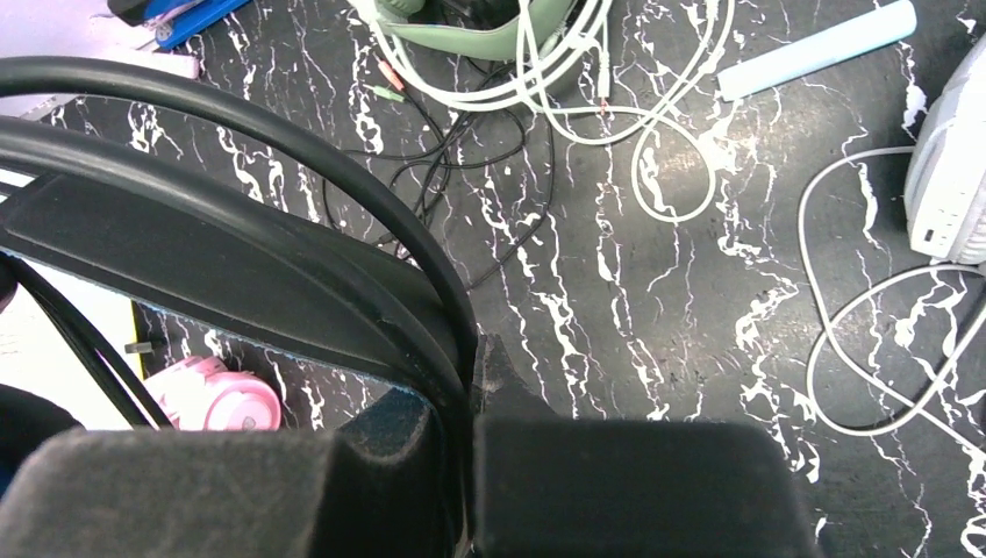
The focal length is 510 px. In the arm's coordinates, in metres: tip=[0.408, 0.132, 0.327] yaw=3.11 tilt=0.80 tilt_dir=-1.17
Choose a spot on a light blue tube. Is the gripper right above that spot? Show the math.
Light blue tube: pixel (888, 23)
Going straight down, the gripper lands at: (623, 249)
Error right in the picture ≈ 0.168 m
Error up in the picture ≈ 0.156 m
Picture right, in the arm's axes = (cos(yaw), sin(yaw)) = (cos(3.11), sin(3.11)) = (-1.000, 0.032)
Picture up, in the arm's axes = (-sin(yaw), cos(yaw)) = (-0.032, -1.000)
Move = error right × picture right + error up × picture up = 0.168 × (-1.000, 0.032) + 0.156 × (-0.032, -1.000) = (-0.173, -0.151) m
Target = tip + move = (0.408, 0.132) + (-0.173, -0.151) = (0.235, -0.019) m
Length of the move = √((-0.173)² + (-0.151)²) = 0.230 m
Lined up (within 0.02 m)? 0.230 ≥ 0.02, so no
